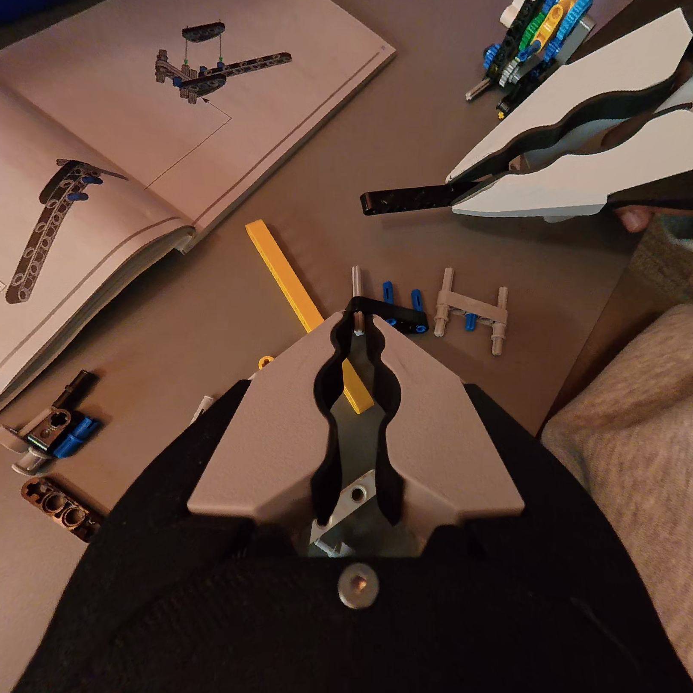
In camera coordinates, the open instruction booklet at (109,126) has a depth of 7 inches.
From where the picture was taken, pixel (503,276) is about 8 inches away.
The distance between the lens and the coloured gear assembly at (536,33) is 8 inches.
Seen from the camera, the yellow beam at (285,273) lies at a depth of 6 inches.
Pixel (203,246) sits 6 inches from the camera.
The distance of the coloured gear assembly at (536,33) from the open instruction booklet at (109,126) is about 9 inches.
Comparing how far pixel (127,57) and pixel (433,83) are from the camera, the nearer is pixel (127,57).
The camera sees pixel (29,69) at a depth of 7 inches.
